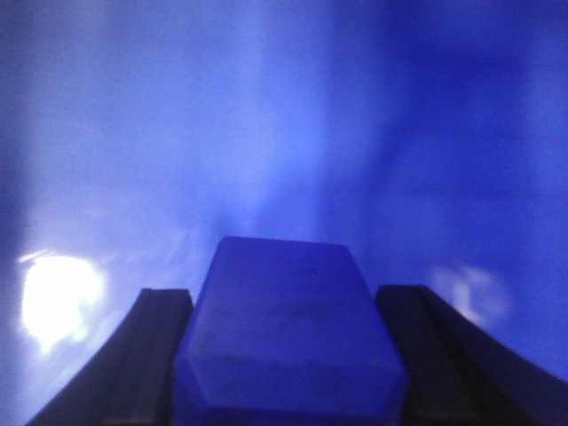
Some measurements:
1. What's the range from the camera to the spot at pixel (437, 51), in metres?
0.207
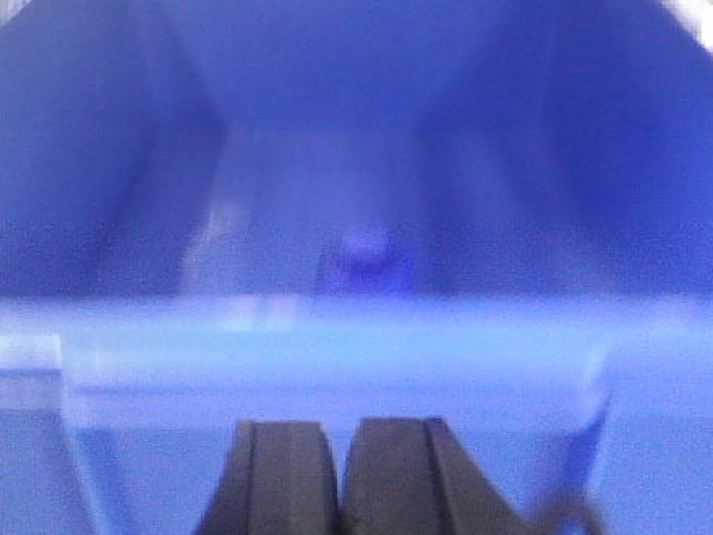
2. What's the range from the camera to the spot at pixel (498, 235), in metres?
0.518
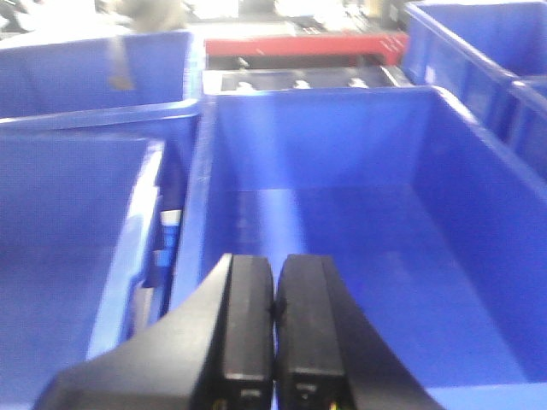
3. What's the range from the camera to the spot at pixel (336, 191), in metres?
0.687
